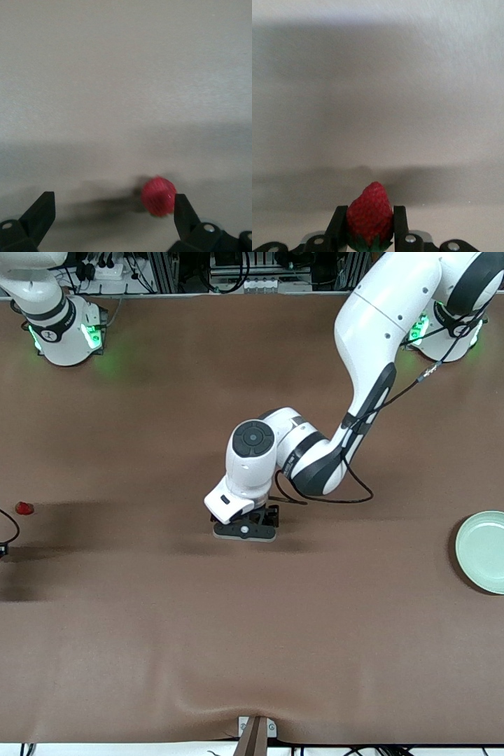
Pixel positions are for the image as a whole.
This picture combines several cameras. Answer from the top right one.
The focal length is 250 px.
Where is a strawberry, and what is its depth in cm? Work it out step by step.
Location: (370, 216)
Edges: (346, 219), (393, 218)
Span in the image = sqrt((393 - 346)**2 + (219 - 218)**2) = 47 px
Physical span ~ 2.6 cm
Distance from the camera = focal length * physical span / span in the image = 250 * 2.6 / 47 = 13.8 cm
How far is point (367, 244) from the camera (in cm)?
13.2
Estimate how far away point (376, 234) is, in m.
0.133
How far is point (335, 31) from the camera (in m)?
0.140
